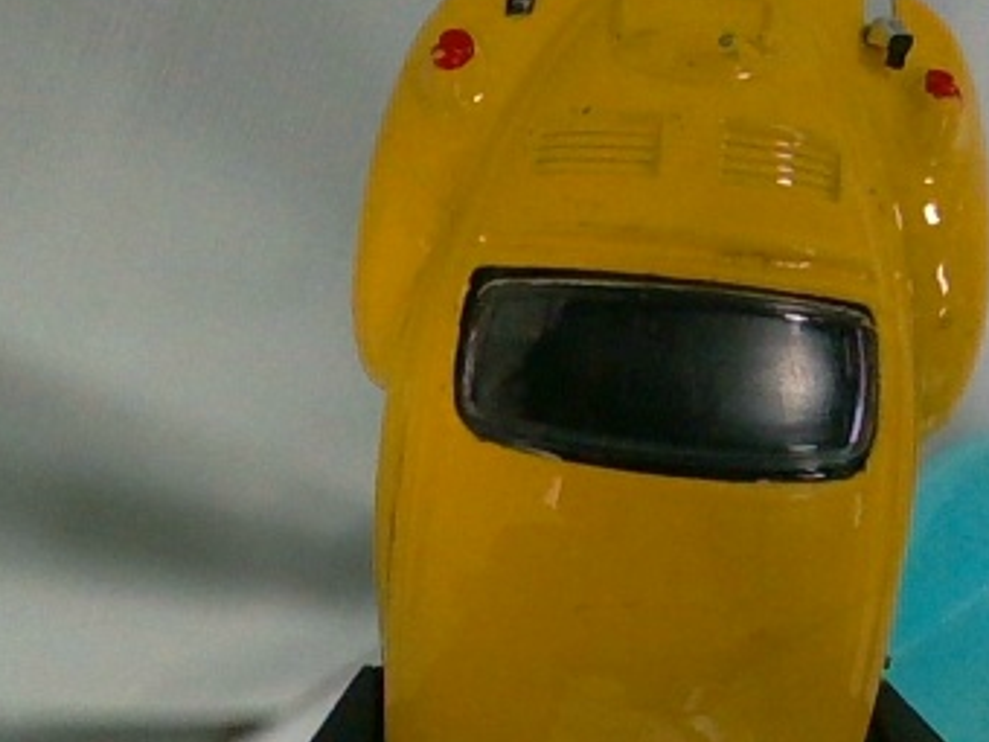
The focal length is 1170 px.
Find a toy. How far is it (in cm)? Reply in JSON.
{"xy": [676, 245], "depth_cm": 7.3}
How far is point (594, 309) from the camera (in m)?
0.073
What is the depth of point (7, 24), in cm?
13.7
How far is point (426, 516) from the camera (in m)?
0.076
